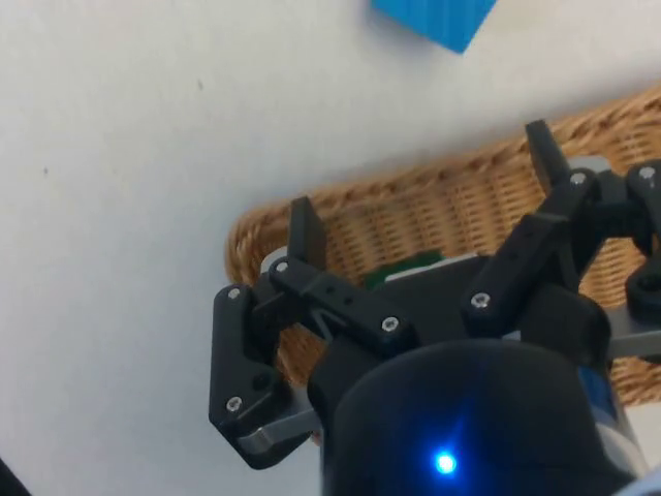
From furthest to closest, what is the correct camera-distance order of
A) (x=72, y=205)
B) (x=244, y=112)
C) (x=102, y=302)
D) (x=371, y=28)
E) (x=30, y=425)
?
1. (x=30, y=425)
2. (x=102, y=302)
3. (x=72, y=205)
4. (x=244, y=112)
5. (x=371, y=28)

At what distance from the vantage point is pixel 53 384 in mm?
482

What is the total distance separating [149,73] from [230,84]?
0.04 m

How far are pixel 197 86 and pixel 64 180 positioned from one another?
0.351 feet

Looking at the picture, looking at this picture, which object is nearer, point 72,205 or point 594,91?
point 594,91

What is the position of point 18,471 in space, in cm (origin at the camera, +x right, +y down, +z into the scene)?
(-26.8, 18.1, 53.8)

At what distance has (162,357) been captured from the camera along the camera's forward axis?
46.2 centimetres

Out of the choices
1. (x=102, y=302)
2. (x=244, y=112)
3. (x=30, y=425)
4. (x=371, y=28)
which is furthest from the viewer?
(x=30, y=425)

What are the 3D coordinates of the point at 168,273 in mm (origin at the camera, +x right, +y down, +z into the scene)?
(-110, 9, 422)

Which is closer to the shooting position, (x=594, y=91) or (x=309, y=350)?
(x=594, y=91)

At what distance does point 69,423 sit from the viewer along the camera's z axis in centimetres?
50.4

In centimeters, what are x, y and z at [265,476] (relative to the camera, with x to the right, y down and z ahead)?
(-5.6, 18.3, 53.2)

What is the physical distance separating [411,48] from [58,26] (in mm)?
189

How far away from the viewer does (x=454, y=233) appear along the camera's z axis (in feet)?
1.26

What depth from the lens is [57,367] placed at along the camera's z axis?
47.2 cm

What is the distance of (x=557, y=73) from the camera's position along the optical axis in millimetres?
342

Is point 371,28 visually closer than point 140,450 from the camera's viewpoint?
Yes

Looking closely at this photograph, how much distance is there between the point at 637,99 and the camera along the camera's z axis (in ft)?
0.96

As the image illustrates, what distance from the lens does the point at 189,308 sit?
1.434 feet

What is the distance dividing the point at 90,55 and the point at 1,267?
167mm

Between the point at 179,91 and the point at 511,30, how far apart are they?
0.600ft

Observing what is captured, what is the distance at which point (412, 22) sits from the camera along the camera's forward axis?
28.9cm
